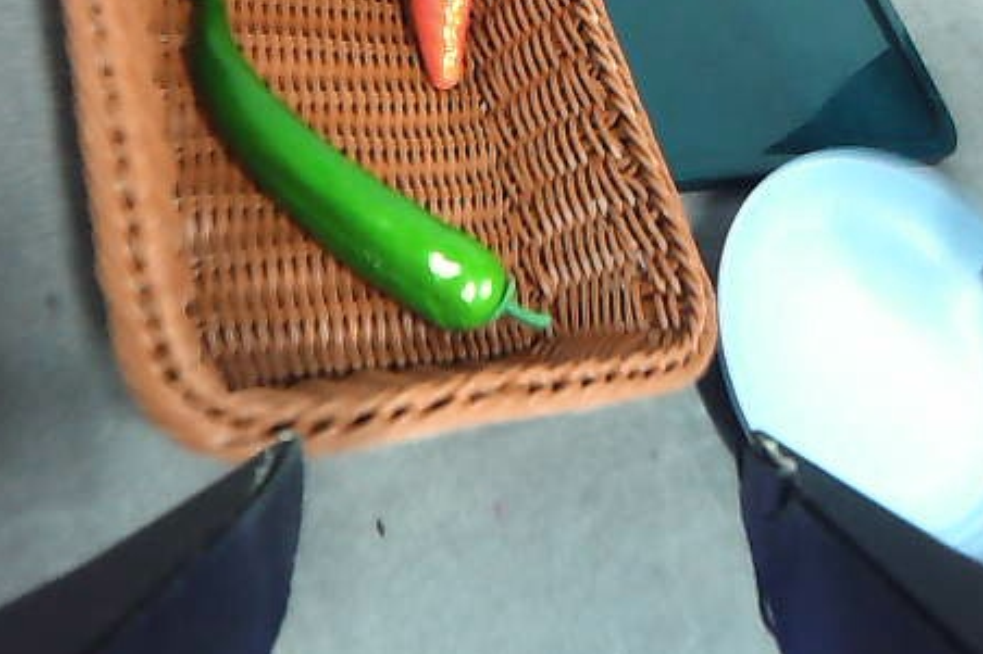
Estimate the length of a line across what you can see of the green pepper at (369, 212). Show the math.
True size: about 14.5 cm
Opposite edges: (189, 37), (483, 323)
Apparent size = sqrt((483 - 189)^2 + (323 - 37)^2) = 410 px
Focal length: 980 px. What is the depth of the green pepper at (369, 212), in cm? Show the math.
Distance from the camera = focal length * true size / apparent size = 980 * 14.5 / 410 = 34.7 cm
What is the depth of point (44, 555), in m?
0.271
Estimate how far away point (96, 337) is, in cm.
30.2
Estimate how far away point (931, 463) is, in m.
0.449
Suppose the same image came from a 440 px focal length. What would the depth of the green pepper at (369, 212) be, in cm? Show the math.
Distance from the camera = focal length * true size / apparent size = 440 * 14.5 / 410 = 15.6 cm
